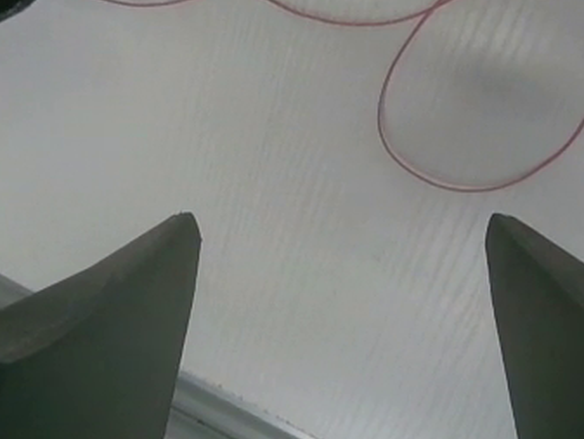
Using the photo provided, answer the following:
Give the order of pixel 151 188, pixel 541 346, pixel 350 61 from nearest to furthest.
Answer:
pixel 541 346, pixel 350 61, pixel 151 188

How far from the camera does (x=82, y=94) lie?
322mm

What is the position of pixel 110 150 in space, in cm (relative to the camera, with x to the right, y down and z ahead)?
(-8.5, -3.3, 32.3)

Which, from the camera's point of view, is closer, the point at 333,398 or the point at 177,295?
the point at 177,295

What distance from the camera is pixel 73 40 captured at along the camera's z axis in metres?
0.316

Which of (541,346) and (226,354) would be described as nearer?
(541,346)

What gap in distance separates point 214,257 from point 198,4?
0.373ft

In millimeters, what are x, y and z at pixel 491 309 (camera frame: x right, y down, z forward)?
(82, 37, 275)

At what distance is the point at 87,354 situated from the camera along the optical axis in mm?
92

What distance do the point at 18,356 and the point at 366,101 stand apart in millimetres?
214

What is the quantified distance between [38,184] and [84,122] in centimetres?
4.4

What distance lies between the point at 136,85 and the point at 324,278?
0.400 ft

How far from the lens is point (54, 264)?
0.353 m

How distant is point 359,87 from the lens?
0.271m

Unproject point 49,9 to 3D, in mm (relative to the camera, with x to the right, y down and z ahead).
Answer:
(-113, -98, 317)

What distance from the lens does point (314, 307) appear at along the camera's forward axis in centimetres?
30.5

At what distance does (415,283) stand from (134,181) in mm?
139

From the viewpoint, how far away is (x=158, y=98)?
12.09 inches

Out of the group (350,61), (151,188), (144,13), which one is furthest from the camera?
(151,188)

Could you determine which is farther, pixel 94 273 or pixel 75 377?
pixel 94 273

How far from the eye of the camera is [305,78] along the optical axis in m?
0.279

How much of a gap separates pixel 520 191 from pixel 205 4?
15.3 centimetres

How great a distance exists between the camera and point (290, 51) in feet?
0.913
